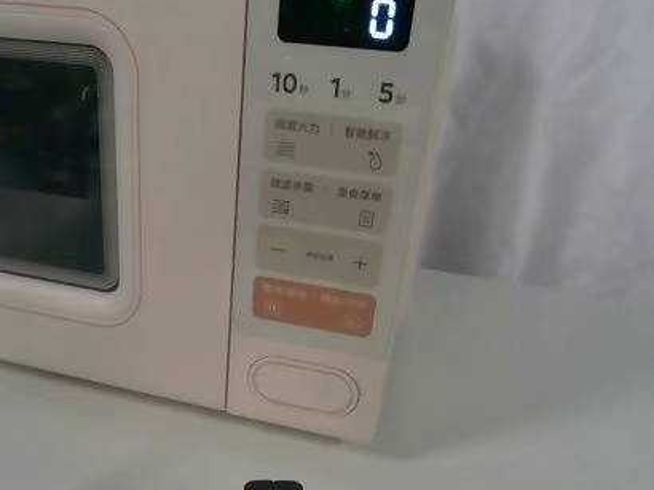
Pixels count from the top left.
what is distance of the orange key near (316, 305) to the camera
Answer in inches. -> 11.9 in
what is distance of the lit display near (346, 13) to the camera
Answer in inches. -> 9.7 in
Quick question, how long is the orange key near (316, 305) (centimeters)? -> 6.0 cm
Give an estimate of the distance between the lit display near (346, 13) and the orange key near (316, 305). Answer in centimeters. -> 13.0 cm
